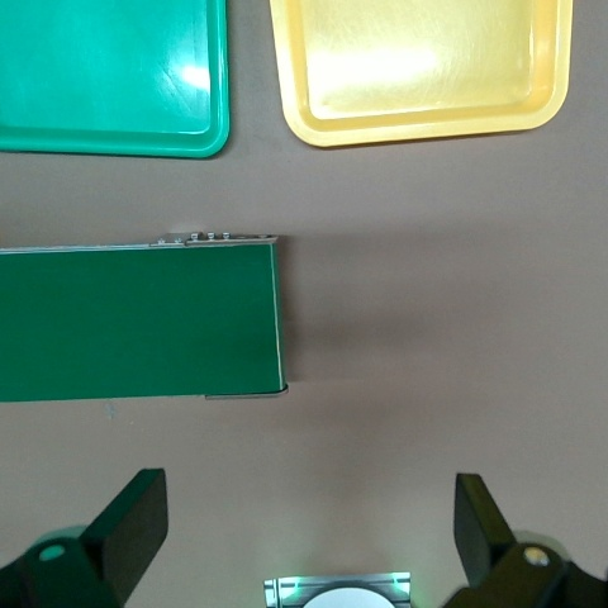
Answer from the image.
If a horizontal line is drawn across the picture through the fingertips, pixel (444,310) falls above it.
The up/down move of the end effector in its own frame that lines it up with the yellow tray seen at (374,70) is 24.7 centimeters up.
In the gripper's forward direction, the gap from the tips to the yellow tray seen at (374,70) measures 32.9 centimeters.
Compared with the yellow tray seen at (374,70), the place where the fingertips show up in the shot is lower.
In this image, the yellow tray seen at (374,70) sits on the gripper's right.
